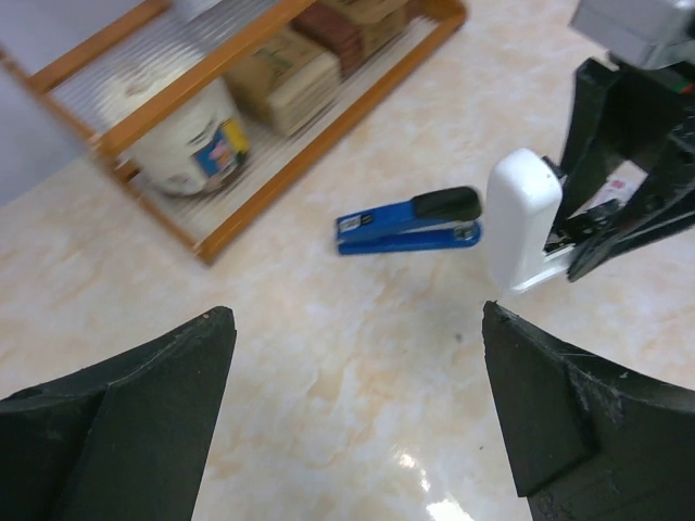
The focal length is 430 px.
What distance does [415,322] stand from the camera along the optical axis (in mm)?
413

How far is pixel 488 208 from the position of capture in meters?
0.203

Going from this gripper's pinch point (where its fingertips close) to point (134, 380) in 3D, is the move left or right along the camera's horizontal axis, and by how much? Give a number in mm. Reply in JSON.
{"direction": "left", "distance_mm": 45}

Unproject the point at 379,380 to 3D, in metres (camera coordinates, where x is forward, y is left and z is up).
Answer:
(0.392, -0.024, -0.110)

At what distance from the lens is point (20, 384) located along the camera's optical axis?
16.80 inches

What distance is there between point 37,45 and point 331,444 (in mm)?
523

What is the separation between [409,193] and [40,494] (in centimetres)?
44.8

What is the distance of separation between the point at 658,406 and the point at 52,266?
0.583 m

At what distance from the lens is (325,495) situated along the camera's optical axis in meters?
0.353

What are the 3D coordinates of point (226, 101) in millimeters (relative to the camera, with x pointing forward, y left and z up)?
(447, 134, 169)

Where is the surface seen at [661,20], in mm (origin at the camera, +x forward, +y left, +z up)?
(142, -104, 81)

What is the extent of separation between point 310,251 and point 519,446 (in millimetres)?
367

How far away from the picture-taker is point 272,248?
470 millimetres

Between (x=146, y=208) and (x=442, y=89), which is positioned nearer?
(x=146, y=208)

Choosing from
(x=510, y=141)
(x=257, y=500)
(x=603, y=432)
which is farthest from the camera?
(x=510, y=141)

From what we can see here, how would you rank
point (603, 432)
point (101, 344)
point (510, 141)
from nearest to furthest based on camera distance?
point (603, 432) < point (101, 344) < point (510, 141)

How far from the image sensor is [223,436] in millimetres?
383

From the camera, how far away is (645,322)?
390 millimetres

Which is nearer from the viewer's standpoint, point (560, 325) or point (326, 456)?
point (326, 456)

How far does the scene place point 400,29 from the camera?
1.888ft

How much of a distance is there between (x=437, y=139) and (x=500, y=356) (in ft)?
1.411

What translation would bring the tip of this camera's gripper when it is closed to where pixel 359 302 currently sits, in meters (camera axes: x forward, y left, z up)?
(0.280, -0.006, -0.022)

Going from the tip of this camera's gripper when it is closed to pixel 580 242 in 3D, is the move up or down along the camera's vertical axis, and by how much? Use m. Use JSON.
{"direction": "up", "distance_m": 0.030}

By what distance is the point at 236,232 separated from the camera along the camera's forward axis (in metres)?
0.461

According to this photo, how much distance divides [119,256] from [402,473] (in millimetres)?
384

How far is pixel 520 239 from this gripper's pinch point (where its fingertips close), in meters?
0.092

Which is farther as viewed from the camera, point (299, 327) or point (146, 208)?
point (146, 208)
